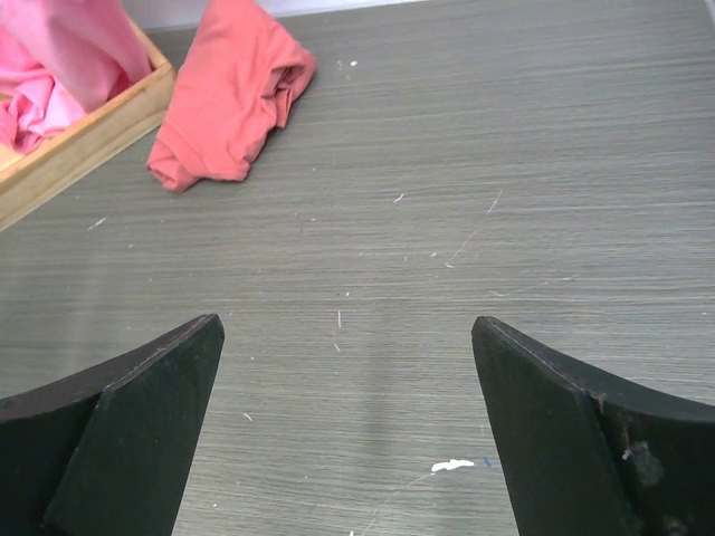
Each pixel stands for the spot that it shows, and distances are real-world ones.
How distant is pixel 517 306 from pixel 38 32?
1.688 ft

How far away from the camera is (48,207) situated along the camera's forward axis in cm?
51.8

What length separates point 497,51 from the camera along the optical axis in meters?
0.50

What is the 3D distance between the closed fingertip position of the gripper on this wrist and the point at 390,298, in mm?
248

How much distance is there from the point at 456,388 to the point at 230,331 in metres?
0.21

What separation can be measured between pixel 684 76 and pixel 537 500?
20.45 inches

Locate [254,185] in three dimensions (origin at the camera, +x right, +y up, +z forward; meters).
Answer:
(-0.106, 0.095, 0.477)

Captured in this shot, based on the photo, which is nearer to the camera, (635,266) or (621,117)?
(635,266)

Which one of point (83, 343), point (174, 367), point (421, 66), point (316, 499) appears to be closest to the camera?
point (174, 367)

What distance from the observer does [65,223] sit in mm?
502

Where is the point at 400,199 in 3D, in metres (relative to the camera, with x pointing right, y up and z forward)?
(0.049, 0.073, 0.438)

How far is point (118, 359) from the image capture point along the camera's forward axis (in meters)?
0.10

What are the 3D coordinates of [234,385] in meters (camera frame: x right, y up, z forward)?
(-0.103, -0.099, 0.385)

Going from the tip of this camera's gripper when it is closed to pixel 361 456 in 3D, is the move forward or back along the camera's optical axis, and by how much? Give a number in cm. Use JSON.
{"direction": "forward", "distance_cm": 19.3}

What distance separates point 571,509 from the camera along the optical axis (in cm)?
8.4

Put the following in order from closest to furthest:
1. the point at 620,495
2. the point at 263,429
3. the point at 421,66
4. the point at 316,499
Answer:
the point at 620,495 → the point at 316,499 → the point at 263,429 → the point at 421,66

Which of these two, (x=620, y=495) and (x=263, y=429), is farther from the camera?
(x=263, y=429)

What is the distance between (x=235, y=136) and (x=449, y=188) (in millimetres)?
235

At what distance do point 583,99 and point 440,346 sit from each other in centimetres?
30.5

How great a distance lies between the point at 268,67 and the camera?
0.48 m

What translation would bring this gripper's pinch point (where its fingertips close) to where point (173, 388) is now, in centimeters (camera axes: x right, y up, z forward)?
(-4.3, -1.2, -3.8)

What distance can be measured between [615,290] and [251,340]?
316 mm

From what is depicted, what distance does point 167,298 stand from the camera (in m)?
0.43

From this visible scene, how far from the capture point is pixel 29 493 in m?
0.06

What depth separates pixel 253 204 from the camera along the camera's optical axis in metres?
0.47

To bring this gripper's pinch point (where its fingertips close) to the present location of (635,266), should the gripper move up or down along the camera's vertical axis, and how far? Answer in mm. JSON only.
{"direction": "up", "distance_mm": 24}

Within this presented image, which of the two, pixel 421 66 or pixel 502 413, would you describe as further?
pixel 421 66
